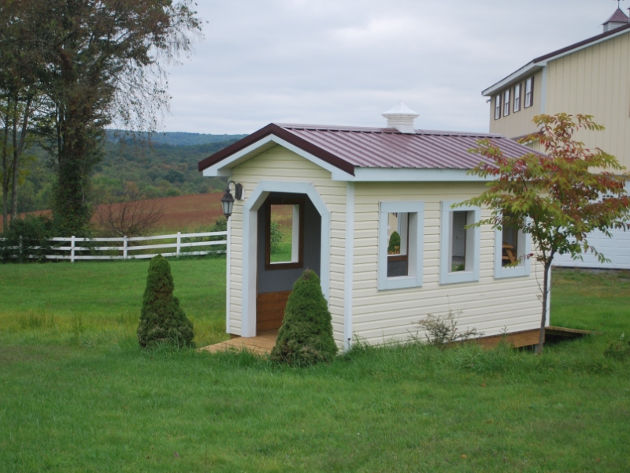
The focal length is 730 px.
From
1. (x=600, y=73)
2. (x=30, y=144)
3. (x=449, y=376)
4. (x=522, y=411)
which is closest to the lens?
(x=522, y=411)

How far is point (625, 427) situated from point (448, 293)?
4.80 metres

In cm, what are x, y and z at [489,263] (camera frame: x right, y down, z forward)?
(278, 43, 1169)

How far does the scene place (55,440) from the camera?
627cm

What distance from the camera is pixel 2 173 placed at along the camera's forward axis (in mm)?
34188

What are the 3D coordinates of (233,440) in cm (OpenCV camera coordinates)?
(-70, 175, 631)

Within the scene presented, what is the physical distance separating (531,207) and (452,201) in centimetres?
208

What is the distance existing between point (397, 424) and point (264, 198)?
525 centimetres

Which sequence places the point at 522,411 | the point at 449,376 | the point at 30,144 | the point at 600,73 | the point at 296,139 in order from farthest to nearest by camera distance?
the point at 30,144 > the point at 600,73 > the point at 296,139 > the point at 449,376 > the point at 522,411

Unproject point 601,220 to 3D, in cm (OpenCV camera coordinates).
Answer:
(364, -21, 932)

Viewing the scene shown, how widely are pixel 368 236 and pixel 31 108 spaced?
82.0ft

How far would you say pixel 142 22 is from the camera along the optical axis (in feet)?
92.2

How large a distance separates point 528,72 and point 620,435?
69.8 feet

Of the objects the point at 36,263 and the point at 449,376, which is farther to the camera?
the point at 36,263

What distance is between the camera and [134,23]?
2811cm

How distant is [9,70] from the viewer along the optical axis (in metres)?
27.1

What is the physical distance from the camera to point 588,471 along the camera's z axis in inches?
217

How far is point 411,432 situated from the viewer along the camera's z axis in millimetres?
6453

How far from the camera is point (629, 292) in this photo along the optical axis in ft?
59.9

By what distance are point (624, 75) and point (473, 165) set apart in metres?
13.9

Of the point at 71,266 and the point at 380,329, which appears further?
the point at 71,266

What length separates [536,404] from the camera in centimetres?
724

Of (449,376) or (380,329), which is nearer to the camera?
(449,376)
